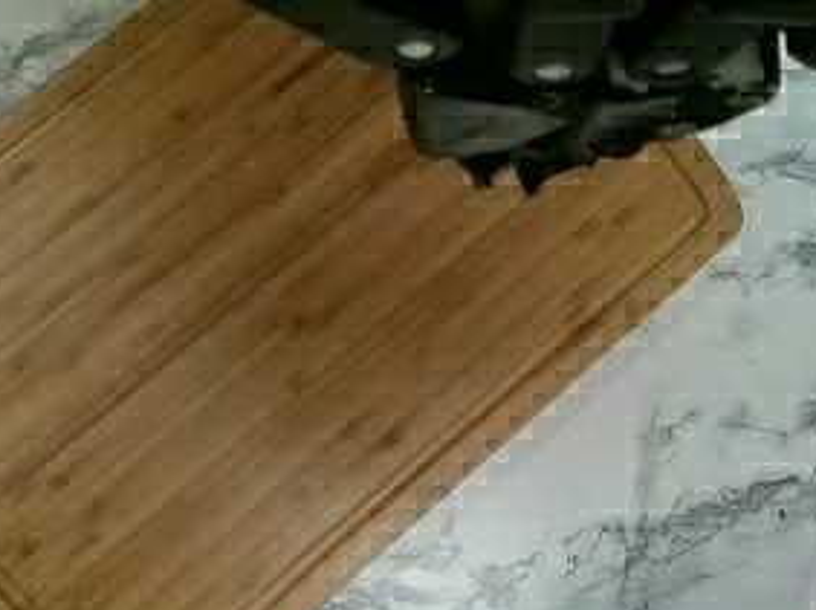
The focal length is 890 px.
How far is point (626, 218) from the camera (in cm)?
44.5
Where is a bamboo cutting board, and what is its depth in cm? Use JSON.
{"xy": [241, 359], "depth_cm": 43.8}
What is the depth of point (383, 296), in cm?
44.1
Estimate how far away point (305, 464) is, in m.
0.428
